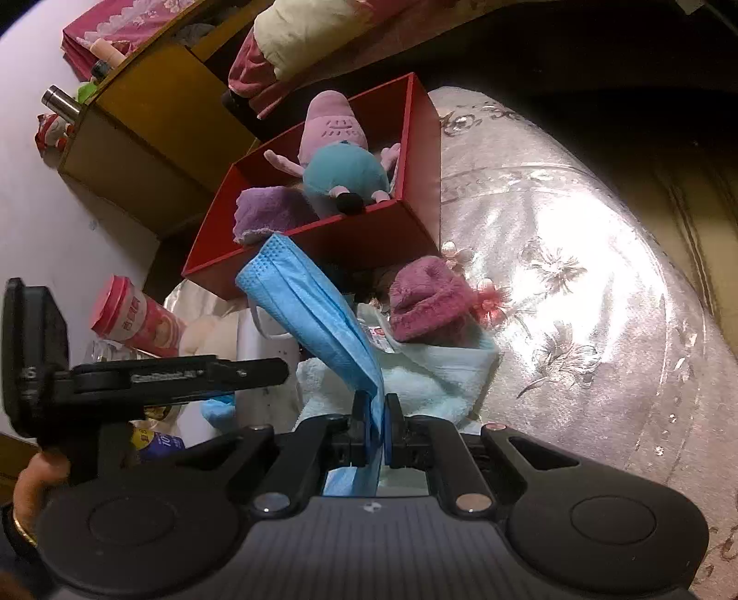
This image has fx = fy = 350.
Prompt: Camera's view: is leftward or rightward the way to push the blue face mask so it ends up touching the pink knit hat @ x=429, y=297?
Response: rightward

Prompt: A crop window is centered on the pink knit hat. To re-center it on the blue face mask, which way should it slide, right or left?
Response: left

